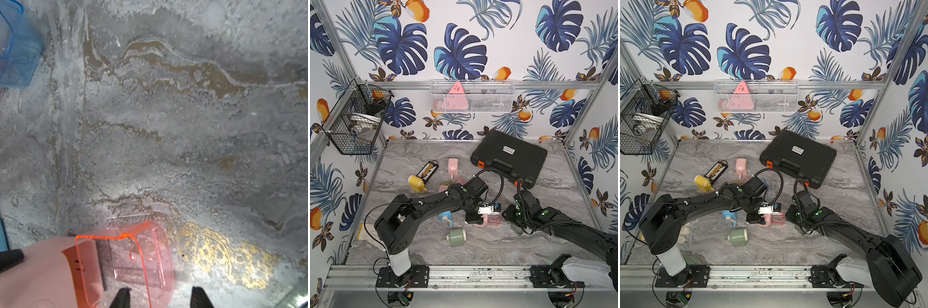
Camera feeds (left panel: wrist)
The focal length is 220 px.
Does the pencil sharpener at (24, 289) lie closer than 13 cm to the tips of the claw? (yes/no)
Yes.
